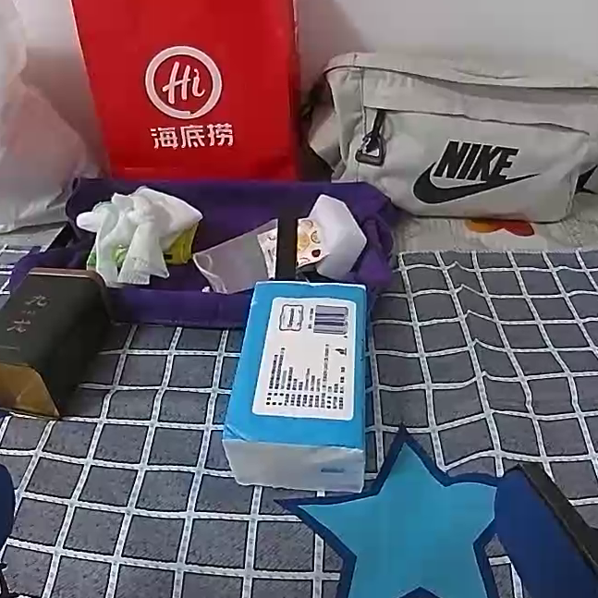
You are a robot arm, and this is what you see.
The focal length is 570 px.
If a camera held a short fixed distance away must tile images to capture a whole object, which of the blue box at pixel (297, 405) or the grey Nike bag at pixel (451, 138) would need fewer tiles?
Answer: the blue box
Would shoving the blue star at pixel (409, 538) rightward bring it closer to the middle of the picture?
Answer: no
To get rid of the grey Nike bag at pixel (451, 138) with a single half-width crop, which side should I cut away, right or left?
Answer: right
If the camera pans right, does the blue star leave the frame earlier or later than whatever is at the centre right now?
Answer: later
